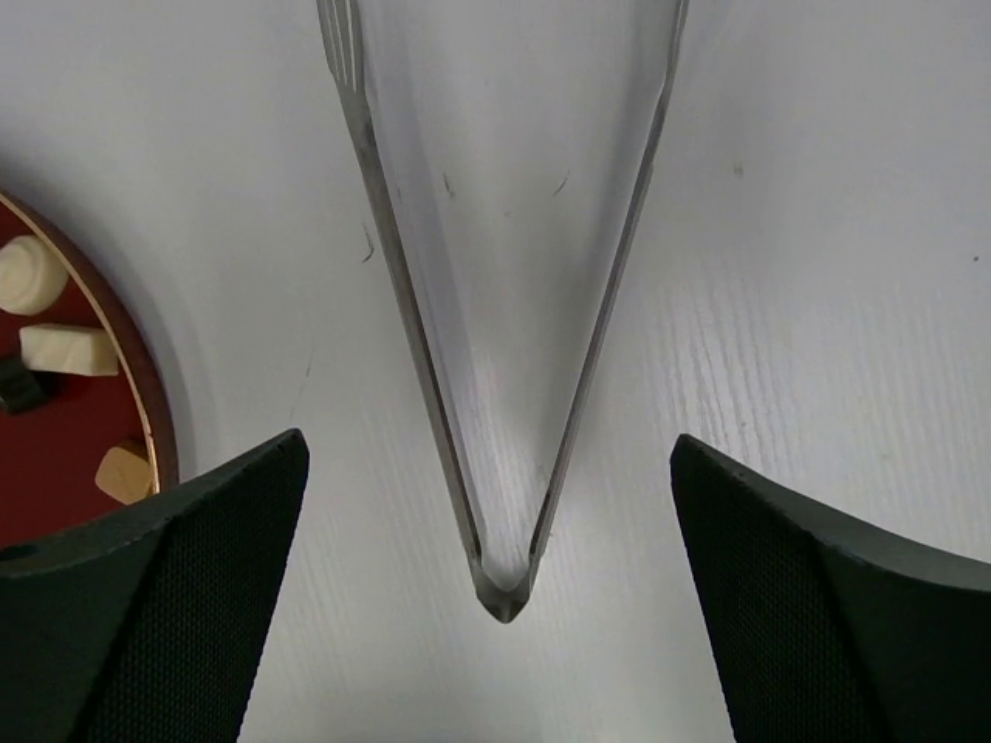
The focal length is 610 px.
<question>Robot, is the red plate seen at x=53, y=448 under 150 mm from your finger tips?</question>
<answer>no</answer>
